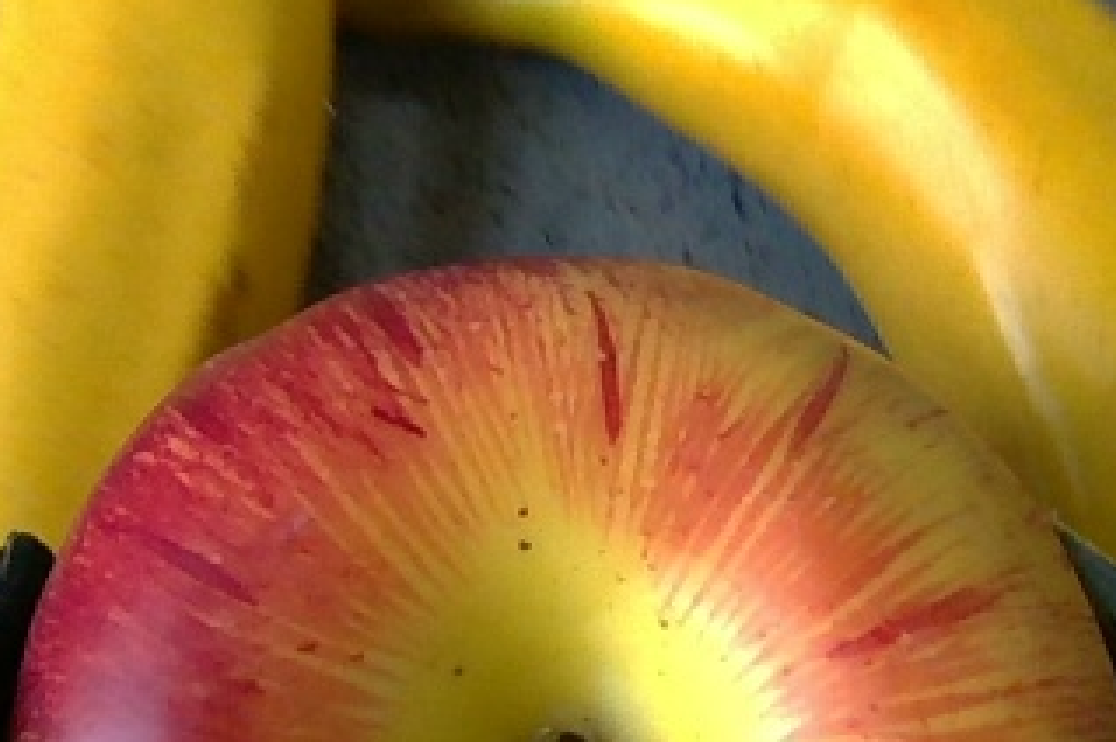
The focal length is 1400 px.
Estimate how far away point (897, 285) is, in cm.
15.2
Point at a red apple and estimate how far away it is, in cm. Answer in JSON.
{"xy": [564, 698], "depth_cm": 7.3}
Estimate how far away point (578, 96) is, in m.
0.183
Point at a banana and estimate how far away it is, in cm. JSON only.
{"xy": [120, 215], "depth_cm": 13.9}
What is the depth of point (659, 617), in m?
0.073
